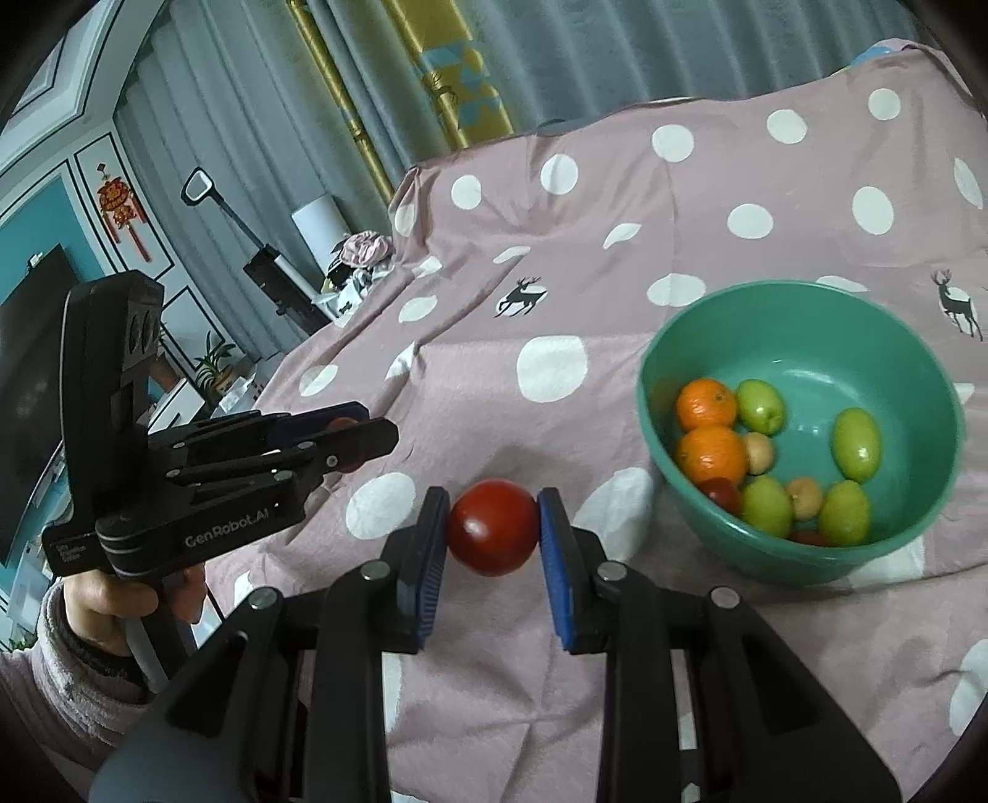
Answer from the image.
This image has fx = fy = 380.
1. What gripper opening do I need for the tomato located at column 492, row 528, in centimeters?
~3cm
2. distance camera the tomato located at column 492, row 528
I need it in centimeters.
~11cm
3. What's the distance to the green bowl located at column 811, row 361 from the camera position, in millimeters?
~211mm
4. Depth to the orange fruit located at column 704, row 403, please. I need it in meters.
~0.21m
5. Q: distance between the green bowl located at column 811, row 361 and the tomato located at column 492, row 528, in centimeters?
~27cm
